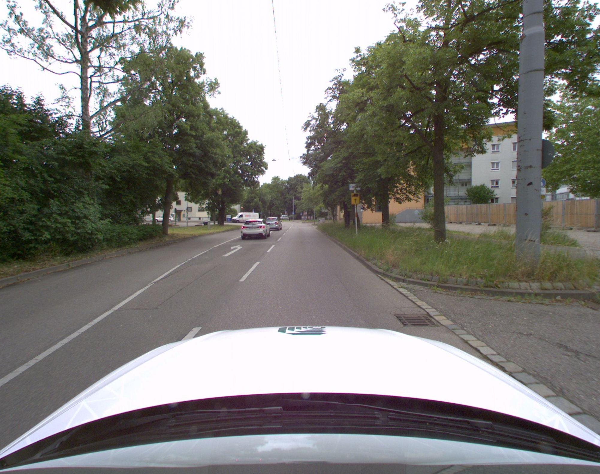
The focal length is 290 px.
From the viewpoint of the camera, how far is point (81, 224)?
10.6 meters

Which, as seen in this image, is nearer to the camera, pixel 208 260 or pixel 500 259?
pixel 500 259

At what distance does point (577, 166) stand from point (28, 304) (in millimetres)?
36509

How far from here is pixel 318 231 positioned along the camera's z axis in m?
29.8

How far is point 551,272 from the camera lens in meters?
5.69

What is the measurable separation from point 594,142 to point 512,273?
107ft

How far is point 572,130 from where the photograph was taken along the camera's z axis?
26.7 meters

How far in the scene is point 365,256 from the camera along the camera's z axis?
32.5 feet

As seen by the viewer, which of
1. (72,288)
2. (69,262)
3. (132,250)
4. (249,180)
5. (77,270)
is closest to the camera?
(72,288)

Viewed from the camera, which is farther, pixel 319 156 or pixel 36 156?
pixel 319 156

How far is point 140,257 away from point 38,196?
3883mm

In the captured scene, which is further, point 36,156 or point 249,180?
point 249,180

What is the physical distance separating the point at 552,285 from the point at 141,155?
1701 centimetres

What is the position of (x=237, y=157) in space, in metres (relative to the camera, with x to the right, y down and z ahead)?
(-7.86, -9.82, 35.63)

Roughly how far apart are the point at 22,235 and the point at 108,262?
105 inches

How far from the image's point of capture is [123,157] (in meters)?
14.6

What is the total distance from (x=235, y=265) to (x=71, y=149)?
23.9 feet

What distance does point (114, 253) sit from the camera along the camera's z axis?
40.8ft

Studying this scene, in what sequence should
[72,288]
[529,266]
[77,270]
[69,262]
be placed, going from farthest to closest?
[69,262]
[77,270]
[72,288]
[529,266]

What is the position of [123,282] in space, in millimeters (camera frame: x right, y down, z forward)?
(-4393, 1103, 7264)

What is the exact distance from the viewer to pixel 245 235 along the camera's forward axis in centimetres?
2005

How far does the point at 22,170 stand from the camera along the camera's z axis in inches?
347

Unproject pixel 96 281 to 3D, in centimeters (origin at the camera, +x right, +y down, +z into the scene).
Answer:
(-513, 109, 738)
